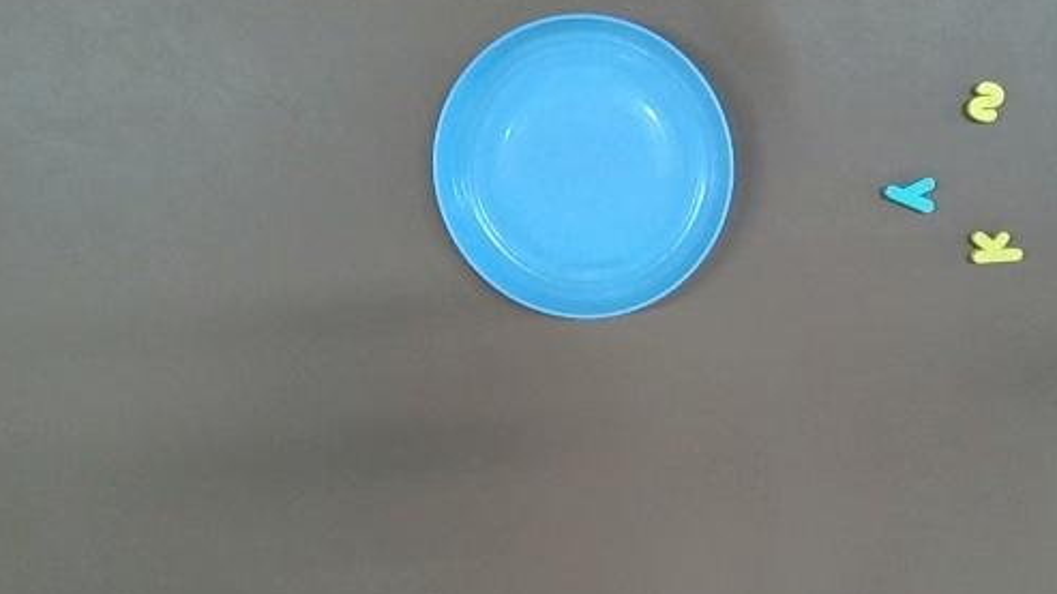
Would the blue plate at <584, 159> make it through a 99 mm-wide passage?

No.

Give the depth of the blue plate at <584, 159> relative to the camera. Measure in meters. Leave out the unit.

0.562

